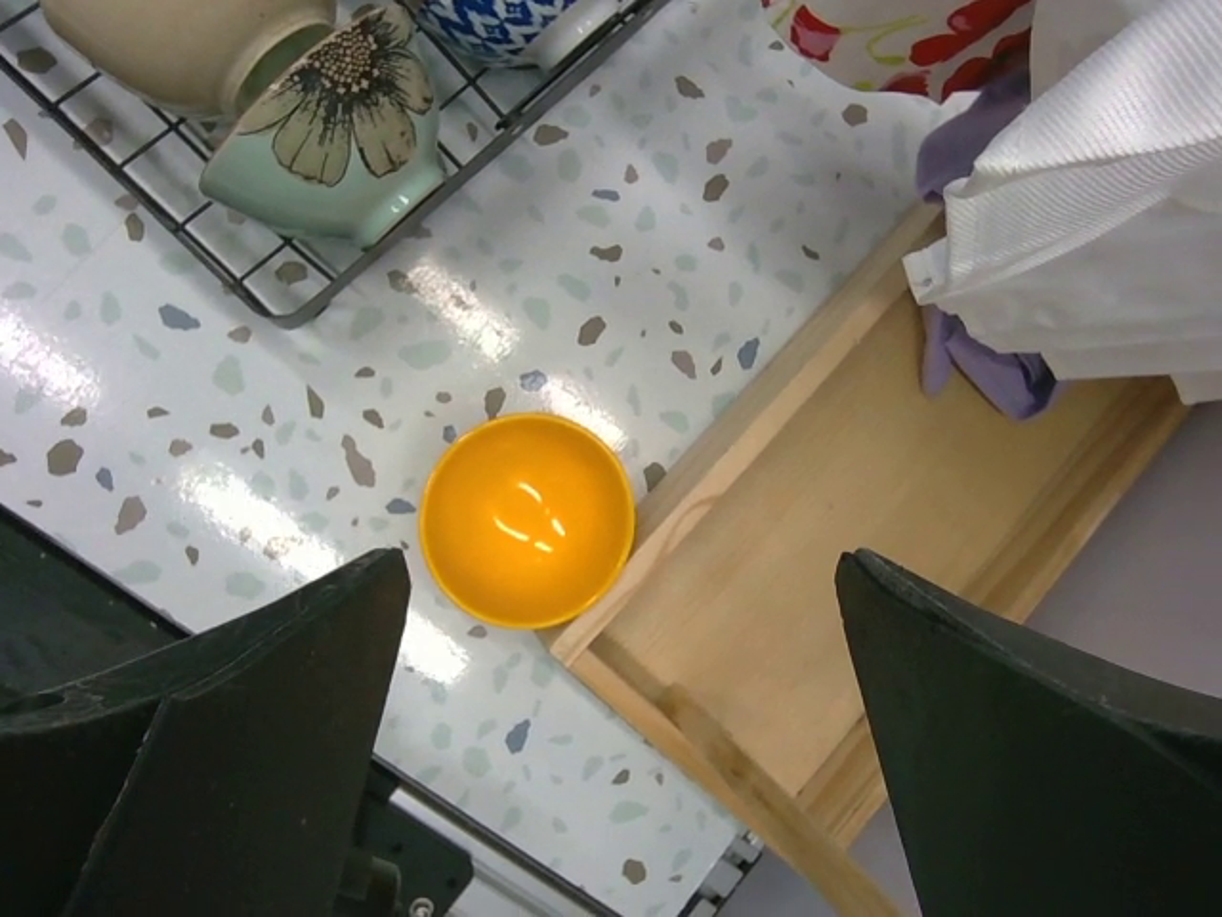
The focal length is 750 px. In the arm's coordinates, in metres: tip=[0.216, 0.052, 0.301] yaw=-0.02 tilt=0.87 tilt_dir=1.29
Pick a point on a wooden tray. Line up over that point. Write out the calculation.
Wooden tray: pixel (715, 650)
Where the gripper would land: (481, 480)
Gap right in the picture ~ 0.149 m
Gap up in the picture ~ -0.114 m
Picture right, in the arm's axes = (cos(yaw), sin(yaw)) = (cos(-0.02), sin(-0.02)) = (1.000, -0.020)
Picture up, in the arm's axes = (-sin(yaw), cos(yaw)) = (0.020, 1.000)
Move = gap right * picture right + gap up * picture up = 0.149 * (1.000, -0.020) + (-0.114) * (0.020, 1.000) = (0.147, -0.117) m
New position = tip + move = (0.216, 0.052) + (0.147, -0.117) = (0.363, -0.065) m
Distance to move = sqrt(0.147**2 + (-0.117)**2) = 0.188 m
Lined up already (within 0.02 m)? 0.188 >= 0.02, so no
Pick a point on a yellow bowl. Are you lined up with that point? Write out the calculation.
Yellow bowl: pixel (527, 511)
Where the gripper would land: (481, 480)
Gap right in the picture ~ 0.026 m
Gap up in the picture ~ -0.018 m
Picture right, in the arm's axes = (cos(yaw), sin(yaw)) = (cos(-0.02), sin(-0.02)) = (1.000, -0.020)
Picture up, in the arm's axes = (-sin(yaw), cos(yaw)) = (0.020, 1.000)
Move = gap right * picture right + gap up * picture up = 0.026 * (1.000, -0.020) + (-0.018) * (0.020, 1.000) = (0.026, -0.019) m
New position = tip + move = (0.216, 0.052) + (0.026, -0.019) = (0.242, 0.033) m
Distance to move = sqrt(0.026**2 + (-0.019)**2) = 0.032 m
Lined up (within 0.02 m)? 0.032 >= 0.02, so no
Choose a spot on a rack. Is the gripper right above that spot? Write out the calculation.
Rack: pixel (489, 104)
Where the gripper would land: (481, 480)
Gap right in the picture ~ 0.008 m
Gap up in the picture ~ 0.202 m
Picture right, in the arm's axes = (cos(yaw), sin(yaw)) = (cos(-0.02), sin(-0.02)) = (1.000, -0.020)
Picture up, in the arm's axes = (-sin(yaw), cos(yaw)) = (0.020, 1.000)
Move = gap right * picture right + gap up * picture up = 0.008 * (1.000, -0.020) + 0.202 * (0.020, 1.000) = (0.012, 0.202) m
New position = tip + move = (0.216, 0.052) + (0.012, 0.202) = (0.228, 0.254) m
Distance to move = sqrt(0.012**2 + 0.202**2) = 0.202 m
Lined up (within 0.02 m)? 0.202 >= 0.02, so no
